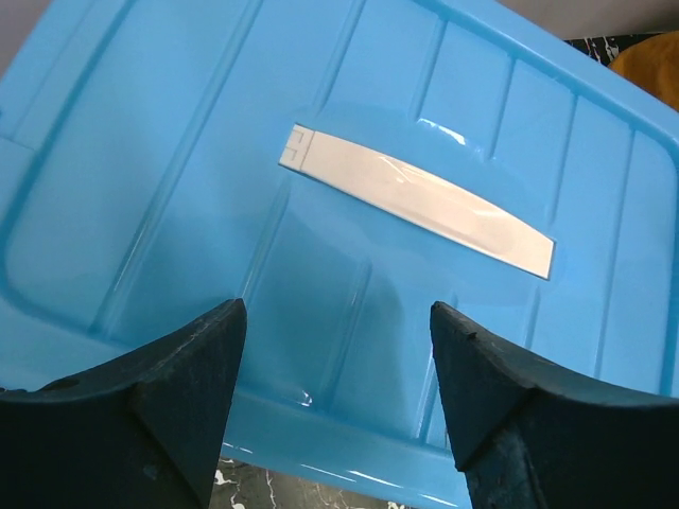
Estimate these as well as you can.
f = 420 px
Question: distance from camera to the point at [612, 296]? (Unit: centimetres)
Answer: ~20.2 centimetres.

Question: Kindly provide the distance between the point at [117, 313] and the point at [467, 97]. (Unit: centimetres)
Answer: ~17.8 centimetres.

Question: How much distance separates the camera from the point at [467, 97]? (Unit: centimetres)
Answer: ~19.9 centimetres.

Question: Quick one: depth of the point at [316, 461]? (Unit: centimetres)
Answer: ~14.5 centimetres.

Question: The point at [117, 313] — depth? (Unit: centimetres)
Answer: ~13.8 centimetres.

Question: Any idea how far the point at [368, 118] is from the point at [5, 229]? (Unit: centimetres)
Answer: ~14.1 centimetres.

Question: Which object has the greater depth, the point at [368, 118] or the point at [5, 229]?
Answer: The point at [368, 118].

